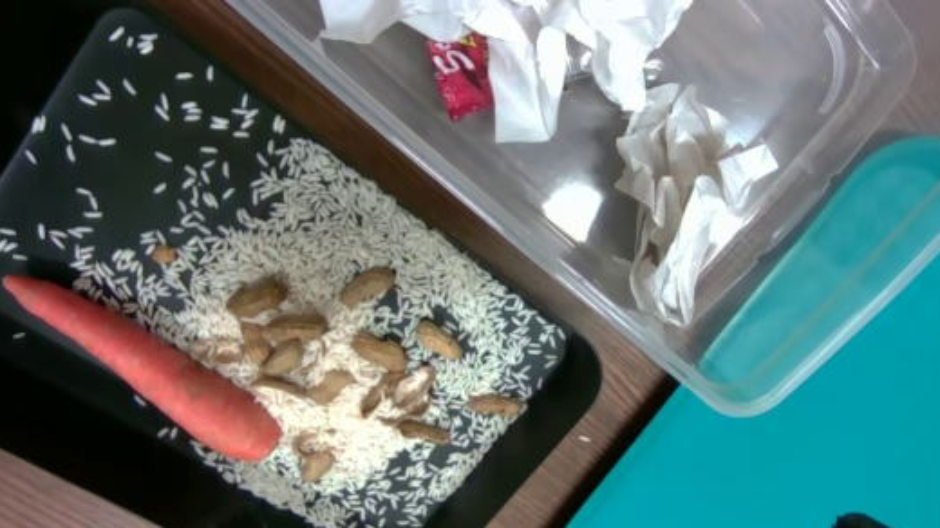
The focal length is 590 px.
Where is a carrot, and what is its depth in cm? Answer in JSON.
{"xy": [141, 369], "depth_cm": 26.0}
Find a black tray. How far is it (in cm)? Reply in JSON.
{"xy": [78, 147], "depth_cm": 24.7}
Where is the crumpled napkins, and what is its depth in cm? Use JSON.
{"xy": [695, 163], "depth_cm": 23.2}
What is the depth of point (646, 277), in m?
0.243
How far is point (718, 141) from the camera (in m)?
0.239
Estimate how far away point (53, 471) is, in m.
0.248
